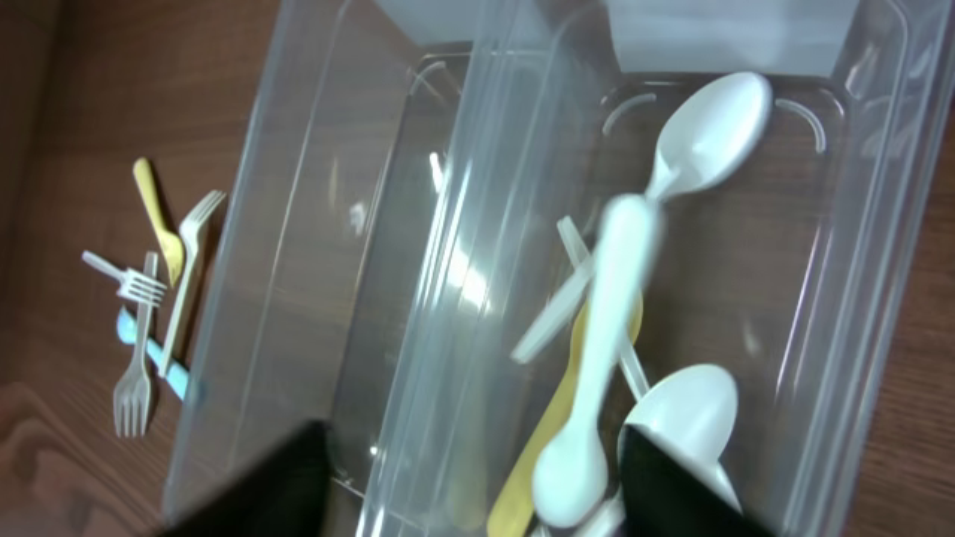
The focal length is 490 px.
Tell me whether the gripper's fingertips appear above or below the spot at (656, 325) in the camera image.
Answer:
below
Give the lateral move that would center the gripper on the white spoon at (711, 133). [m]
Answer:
0.104 m to the right
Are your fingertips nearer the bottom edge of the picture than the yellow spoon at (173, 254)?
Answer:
yes
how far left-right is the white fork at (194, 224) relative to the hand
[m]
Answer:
0.235 m to the left
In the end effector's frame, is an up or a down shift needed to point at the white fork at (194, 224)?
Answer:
down
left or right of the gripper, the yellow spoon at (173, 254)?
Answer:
left
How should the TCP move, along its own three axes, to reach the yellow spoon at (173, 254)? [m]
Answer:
0.268 m to the left, 0.096 m down, 0.319 m forward
